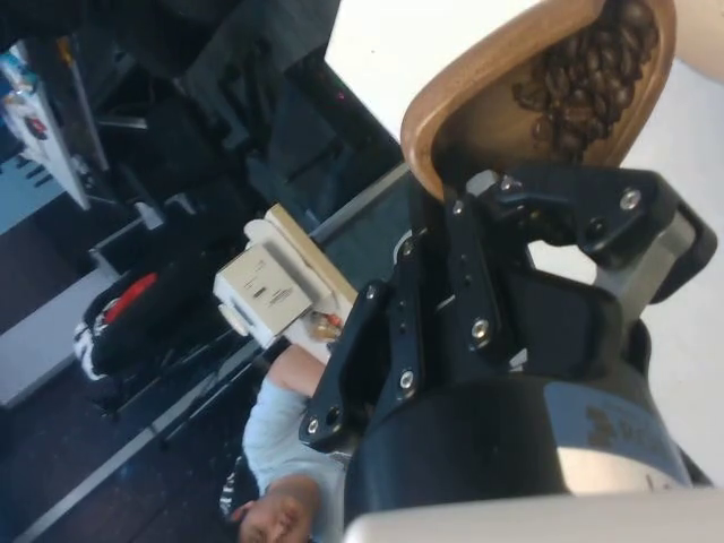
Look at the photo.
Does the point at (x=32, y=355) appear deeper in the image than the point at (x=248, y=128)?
yes
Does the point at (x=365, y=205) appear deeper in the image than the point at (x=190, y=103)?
no
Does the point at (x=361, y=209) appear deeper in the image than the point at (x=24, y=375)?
no
